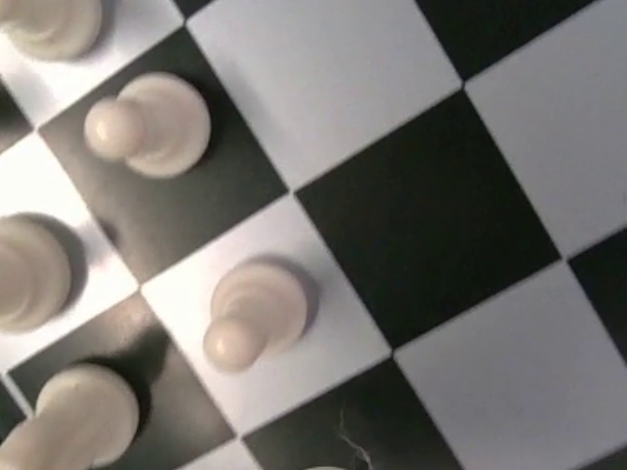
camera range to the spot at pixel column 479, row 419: 11.9 cm
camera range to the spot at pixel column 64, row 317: 12.7 cm
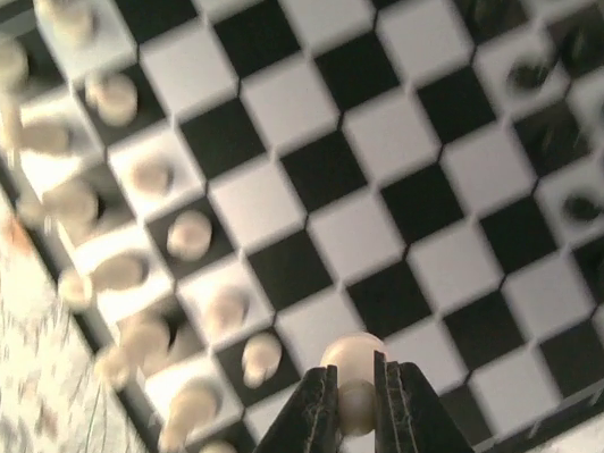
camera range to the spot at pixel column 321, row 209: 21.0 cm
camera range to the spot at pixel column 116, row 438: 24.0 cm
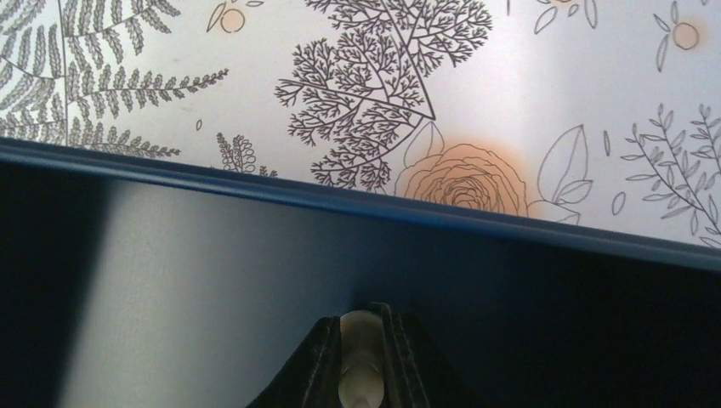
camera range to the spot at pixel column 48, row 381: 10.6 cm
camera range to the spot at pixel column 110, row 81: 10.9 cm
